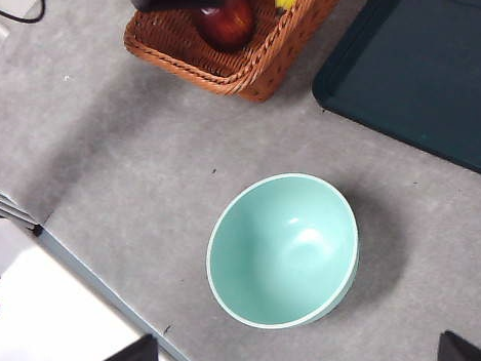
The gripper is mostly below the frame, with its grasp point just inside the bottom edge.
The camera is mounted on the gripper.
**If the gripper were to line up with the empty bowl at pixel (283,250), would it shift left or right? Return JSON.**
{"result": "left"}

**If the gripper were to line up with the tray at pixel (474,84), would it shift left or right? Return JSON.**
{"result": "right"}

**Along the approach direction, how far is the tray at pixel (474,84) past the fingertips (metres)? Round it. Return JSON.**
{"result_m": 0.30}

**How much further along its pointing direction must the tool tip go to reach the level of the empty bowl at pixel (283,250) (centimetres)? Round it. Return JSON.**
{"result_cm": 26}

